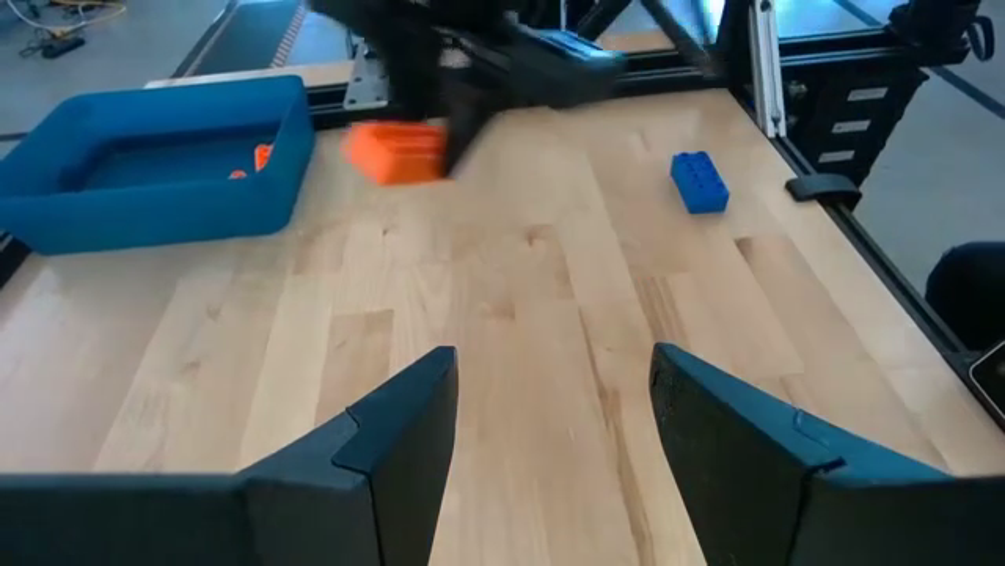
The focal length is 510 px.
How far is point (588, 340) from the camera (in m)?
0.362
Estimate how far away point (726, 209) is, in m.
0.445
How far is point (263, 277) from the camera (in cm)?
42.5
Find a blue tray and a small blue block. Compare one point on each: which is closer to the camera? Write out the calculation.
Blue tray: pixel (137, 175), depth ≈ 53.4 cm
Small blue block: pixel (702, 189), depth ≈ 43.7 cm
Compare the depths: 43.7 < 53.4
Closer: small blue block
